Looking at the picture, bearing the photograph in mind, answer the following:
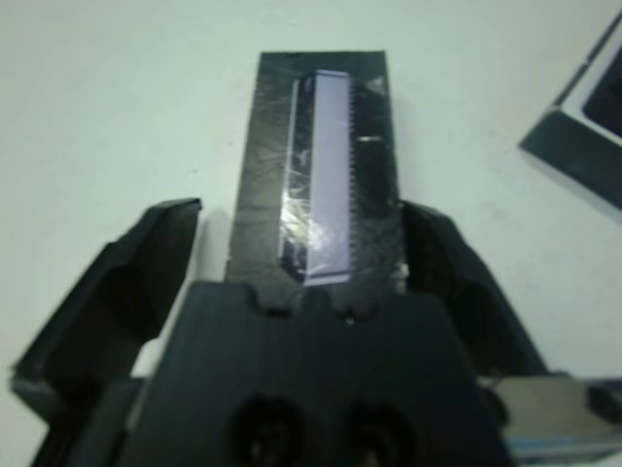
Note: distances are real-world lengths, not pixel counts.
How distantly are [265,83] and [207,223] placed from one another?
68 mm

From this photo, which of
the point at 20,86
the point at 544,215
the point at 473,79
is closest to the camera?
the point at 544,215

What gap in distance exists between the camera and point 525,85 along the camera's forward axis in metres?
0.148

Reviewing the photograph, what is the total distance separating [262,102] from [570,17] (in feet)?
0.680

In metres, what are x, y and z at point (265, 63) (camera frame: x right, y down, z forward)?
(-0.012, -0.074, 0.124)

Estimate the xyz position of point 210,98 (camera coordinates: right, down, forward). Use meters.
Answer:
(-0.048, -0.079, 0.166)

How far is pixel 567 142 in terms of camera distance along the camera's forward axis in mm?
122

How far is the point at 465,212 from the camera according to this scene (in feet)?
0.417

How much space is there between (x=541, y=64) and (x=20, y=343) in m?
0.298

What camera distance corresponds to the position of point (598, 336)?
4.15 inches

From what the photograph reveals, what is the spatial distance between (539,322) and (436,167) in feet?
0.248

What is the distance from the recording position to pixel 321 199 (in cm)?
9.4

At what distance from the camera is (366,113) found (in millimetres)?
107

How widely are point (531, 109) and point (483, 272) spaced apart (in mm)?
125

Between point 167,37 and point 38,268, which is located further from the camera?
point 167,37

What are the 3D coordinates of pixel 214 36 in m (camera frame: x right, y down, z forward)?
(-0.052, -0.129, 0.186)

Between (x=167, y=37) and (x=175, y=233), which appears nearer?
(x=175, y=233)

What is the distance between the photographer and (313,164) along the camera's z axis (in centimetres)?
10.0

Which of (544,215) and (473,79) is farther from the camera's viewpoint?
(473,79)

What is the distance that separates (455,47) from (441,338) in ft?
0.581

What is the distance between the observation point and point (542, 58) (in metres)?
0.153

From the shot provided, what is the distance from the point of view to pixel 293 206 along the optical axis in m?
0.094

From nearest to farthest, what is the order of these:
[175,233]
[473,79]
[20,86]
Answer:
1. [175,233]
2. [473,79]
3. [20,86]
